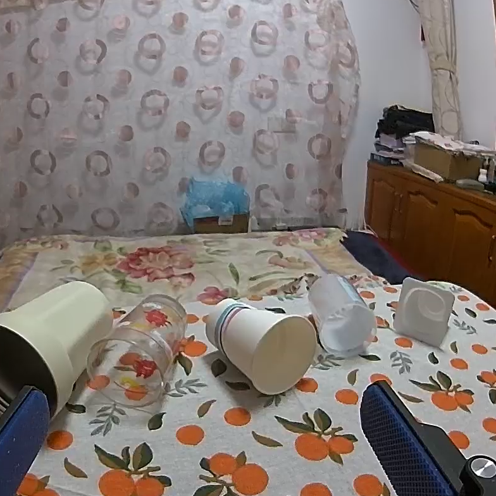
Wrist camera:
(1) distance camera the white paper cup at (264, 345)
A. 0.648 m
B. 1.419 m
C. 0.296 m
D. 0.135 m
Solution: C
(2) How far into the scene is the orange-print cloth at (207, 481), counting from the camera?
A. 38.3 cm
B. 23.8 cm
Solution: B
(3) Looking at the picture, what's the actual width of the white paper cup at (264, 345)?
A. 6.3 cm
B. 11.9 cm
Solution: A
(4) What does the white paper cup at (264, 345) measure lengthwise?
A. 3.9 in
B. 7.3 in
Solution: A
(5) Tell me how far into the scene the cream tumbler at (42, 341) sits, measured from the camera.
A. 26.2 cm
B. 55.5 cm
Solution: A
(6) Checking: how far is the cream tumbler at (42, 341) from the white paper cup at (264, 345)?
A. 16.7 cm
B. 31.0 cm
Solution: A
